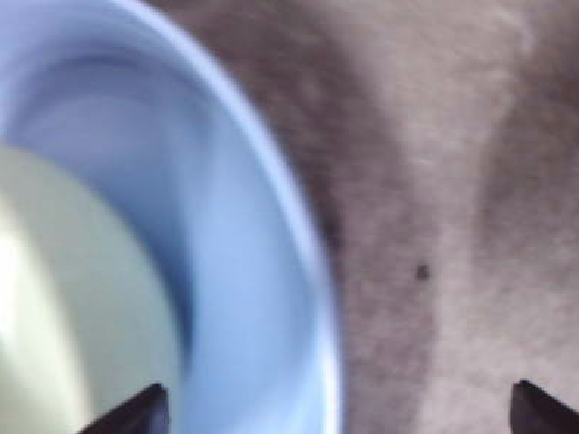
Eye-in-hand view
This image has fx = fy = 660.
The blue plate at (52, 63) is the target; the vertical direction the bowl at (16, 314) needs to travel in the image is up.
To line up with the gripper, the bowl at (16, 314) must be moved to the right in this image.
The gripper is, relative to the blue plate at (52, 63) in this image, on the right.
